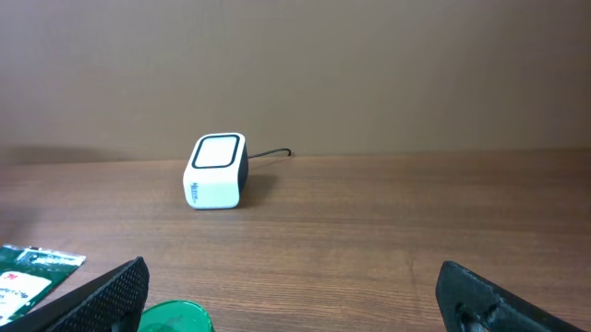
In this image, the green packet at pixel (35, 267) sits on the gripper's left.
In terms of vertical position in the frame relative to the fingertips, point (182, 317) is further down.
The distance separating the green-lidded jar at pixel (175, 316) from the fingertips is 15.7 cm.
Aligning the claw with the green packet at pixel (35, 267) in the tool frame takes 33.1 cm left and 20.7 cm down.
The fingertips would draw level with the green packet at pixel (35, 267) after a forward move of 21.7 cm.
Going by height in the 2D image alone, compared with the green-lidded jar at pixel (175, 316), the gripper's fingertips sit higher.
